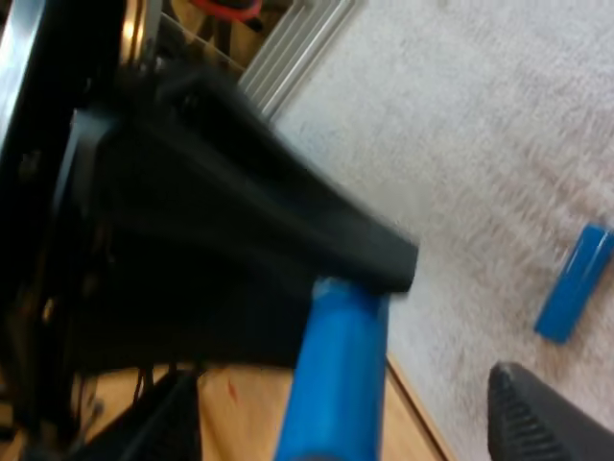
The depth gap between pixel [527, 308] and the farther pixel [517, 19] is 6 centimetres.
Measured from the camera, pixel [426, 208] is 41 centimetres away.
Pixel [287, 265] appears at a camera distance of 13 centimetres.
